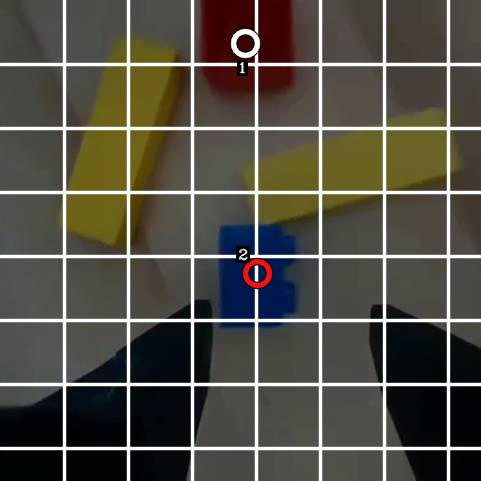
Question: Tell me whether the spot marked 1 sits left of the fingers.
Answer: yes

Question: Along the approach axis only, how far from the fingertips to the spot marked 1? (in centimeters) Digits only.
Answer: 6.5

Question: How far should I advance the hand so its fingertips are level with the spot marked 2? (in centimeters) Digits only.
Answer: 2.6

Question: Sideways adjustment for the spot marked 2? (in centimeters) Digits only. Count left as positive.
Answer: 1.0

